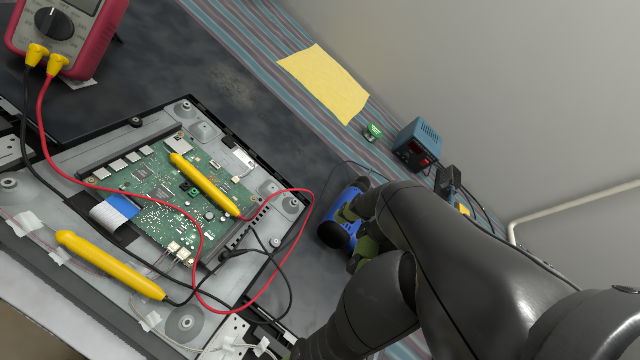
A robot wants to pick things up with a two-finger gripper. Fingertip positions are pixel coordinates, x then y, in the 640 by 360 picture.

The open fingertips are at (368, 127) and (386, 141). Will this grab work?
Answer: No

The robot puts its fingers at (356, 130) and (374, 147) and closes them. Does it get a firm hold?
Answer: No

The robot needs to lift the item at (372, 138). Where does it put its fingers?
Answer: [[361, 126], [378, 144]]

